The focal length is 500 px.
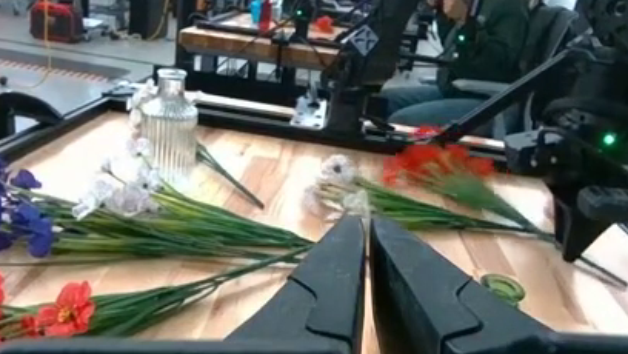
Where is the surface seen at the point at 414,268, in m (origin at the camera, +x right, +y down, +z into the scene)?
(0.016, 0.014, 0.078)

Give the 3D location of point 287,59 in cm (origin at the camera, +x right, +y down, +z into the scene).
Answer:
(-9.0, -39.6, 166.4)

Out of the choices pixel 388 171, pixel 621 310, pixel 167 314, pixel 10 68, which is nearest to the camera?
pixel 167 314

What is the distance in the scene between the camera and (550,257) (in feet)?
1.71

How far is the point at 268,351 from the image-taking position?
0.04m

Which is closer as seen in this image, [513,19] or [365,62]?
[365,62]

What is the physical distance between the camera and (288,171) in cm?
64.8

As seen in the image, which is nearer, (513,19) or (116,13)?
(513,19)

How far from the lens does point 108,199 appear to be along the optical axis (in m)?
0.43

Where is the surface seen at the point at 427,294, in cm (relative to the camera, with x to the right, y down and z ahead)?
(1.6, 1.6, 7.0)

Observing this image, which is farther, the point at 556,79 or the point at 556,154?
the point at 556,79

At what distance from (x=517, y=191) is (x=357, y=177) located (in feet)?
0.76

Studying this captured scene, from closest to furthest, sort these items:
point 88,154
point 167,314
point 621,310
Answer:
point 167,314, point 621,310, point 88,154

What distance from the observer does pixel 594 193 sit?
0.43m

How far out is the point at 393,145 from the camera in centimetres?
76.2

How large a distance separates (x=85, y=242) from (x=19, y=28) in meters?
5.71

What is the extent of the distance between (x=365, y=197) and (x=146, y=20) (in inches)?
212.22

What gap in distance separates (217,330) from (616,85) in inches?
16.00

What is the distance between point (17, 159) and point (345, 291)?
604mm

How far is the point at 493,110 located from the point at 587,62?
0.28 meters

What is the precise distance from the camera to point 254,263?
440 mm

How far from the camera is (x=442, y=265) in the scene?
80mm

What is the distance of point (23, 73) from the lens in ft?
12.31
